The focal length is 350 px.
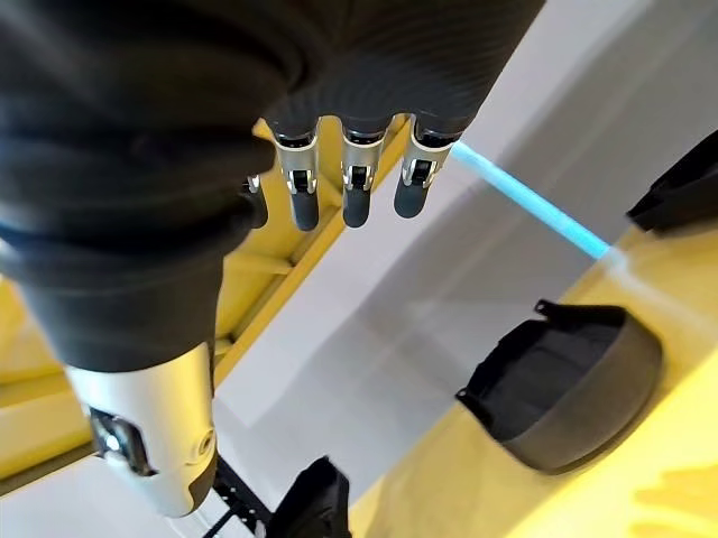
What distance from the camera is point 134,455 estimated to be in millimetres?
78

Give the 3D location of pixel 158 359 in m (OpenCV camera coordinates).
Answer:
(-0.034, 0.014, 0.067)

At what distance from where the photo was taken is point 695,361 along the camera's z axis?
0.664ft

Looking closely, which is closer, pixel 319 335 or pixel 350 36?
pixel 350 36

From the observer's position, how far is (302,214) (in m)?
0.187

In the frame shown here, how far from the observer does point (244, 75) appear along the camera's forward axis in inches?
2.02

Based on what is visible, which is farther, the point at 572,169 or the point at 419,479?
the point at 572,169

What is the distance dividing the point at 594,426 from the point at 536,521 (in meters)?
0.069

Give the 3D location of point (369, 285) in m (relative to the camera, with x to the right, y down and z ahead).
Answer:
(0.068, -0.001, 0.856)

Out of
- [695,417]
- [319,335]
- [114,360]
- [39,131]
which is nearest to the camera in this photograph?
[39,131]

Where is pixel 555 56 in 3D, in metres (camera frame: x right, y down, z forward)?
(0.425, -0.455, 0.703)

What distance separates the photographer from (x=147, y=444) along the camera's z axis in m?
0.077

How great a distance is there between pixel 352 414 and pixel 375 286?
324 mm

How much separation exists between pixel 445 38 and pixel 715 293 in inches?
11.02

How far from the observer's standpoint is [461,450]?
386mm

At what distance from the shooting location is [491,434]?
0.924 feet

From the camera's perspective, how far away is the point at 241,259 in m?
0.484

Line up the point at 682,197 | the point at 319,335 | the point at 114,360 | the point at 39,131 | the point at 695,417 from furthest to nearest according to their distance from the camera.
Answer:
1. the point at 319,335
2. the point at 682,197
3. the point at 695,417
4. the point at 114,360
5. the point at 39,131

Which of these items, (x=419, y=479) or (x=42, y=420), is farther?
(x=419, y=479)

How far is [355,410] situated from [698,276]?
0.736 m

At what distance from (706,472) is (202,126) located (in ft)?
0.747

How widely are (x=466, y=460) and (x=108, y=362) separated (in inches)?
14.83

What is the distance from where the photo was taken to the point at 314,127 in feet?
0.438
